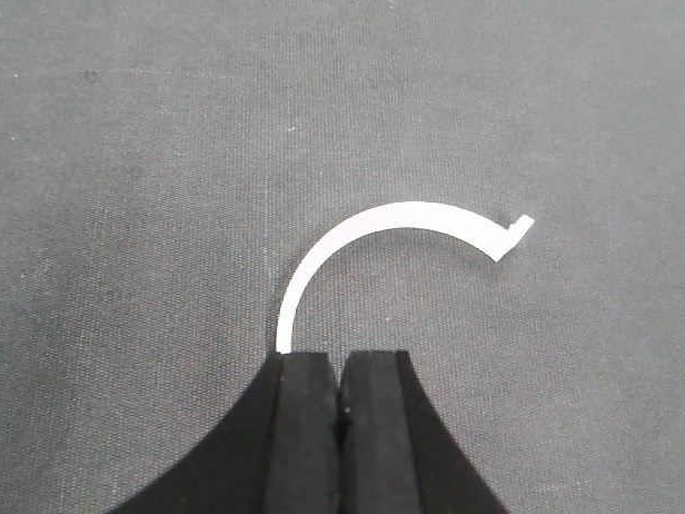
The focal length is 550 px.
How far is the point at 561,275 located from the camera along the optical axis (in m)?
0.341

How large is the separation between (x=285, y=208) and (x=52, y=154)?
0.146 meters

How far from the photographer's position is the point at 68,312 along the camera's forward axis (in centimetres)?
30.5

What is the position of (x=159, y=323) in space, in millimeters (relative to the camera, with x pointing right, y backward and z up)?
(-103, -308, -37)

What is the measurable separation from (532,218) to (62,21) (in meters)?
0.333

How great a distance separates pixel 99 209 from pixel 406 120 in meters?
0.200

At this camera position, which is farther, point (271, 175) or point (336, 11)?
point (336, 11)

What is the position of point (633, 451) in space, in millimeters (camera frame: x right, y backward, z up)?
(159, -311, -106)

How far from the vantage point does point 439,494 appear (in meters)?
0.073

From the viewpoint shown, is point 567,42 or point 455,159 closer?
point 455,159

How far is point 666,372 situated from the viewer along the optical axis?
32.8cm

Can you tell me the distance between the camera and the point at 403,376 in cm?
9.9

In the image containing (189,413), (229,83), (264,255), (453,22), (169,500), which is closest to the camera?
(169,500)

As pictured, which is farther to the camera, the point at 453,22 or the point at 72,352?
the point at 453,22

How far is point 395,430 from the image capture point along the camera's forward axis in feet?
0.280

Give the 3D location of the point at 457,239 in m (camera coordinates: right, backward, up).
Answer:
(0.071, -0.339, 0.011)

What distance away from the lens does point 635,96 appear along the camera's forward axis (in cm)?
38.7

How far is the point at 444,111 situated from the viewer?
0.366 m

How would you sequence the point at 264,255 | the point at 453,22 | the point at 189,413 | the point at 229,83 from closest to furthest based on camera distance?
the point at 189,413 < the point at 264,255 < the point at 229,83 < the point at 453,22

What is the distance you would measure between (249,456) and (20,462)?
0.264 m

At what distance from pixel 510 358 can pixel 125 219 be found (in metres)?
0.239

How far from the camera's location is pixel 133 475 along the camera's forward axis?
285 millimetres
